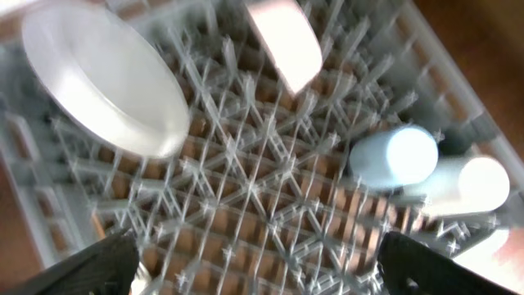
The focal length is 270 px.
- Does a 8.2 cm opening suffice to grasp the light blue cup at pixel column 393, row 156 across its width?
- yep
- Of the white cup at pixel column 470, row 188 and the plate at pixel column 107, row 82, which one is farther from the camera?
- the white cup
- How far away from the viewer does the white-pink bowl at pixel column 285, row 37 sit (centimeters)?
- 28.2 cm
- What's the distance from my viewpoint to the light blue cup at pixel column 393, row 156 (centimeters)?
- 28.1 cm
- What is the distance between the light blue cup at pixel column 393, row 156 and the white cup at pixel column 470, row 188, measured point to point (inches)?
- 3.6 in
